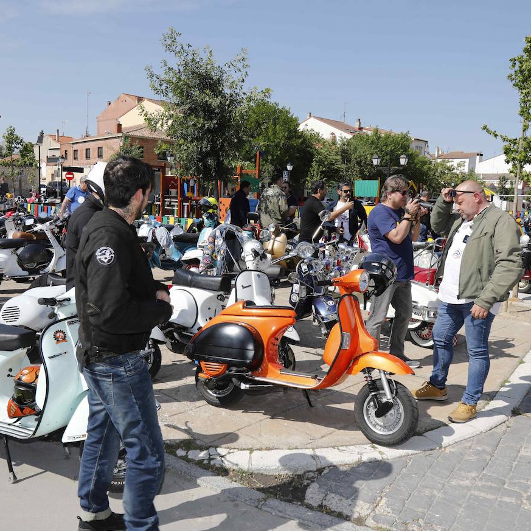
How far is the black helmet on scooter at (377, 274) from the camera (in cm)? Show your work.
Edges: (366, 254), (382, 293)
Real size ≈ 32.3 cm
Size in the image = √((382 - 366)² + (293 - 254)²) = 42 px
Focal length ≈ 540 px
Depth = focal length · real size / size in the image = 540 · 32.3 / 42 = 415.3 cm
